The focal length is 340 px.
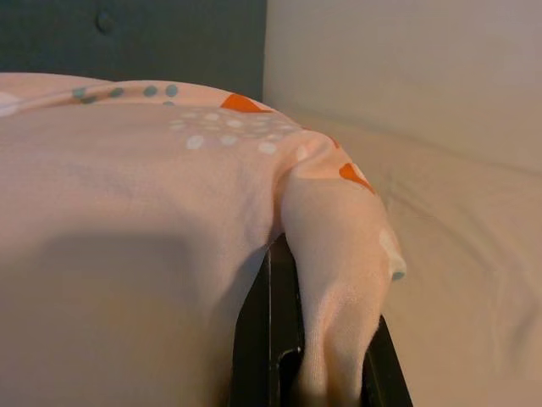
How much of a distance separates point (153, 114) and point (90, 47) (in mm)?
349

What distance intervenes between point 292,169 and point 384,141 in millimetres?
792

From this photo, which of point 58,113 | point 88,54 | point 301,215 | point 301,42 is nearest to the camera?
point 301,215

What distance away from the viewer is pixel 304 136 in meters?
0.133

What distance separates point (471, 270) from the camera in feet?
1.768

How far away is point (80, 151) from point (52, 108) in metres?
0.035

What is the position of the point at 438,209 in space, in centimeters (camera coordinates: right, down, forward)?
(32.2, 1.8, 65.6)

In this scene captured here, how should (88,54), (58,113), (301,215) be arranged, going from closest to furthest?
(301,215) → (58,113) → (88,54)

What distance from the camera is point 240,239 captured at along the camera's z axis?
10.0 cm

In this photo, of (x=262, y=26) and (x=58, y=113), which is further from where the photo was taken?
(x=262, y=26)

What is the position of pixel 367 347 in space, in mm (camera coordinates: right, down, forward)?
(18, 27, 63)

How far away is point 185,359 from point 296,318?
2.9 centimetres

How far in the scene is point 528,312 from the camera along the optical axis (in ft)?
1.585

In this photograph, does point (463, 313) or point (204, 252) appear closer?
point (204, 252)

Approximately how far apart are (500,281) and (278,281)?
57.9 centimetres

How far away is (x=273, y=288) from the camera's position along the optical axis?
0.073m

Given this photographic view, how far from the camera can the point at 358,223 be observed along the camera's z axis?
0.083 m

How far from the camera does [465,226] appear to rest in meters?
0.616

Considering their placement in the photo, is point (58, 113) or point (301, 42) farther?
point (301, 42)

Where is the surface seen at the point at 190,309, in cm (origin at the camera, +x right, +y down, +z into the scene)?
(-2.0, 2.8, 8.7)

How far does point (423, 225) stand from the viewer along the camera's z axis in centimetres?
61.5

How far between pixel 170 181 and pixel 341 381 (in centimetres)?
7.5

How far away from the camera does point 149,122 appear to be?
135mm
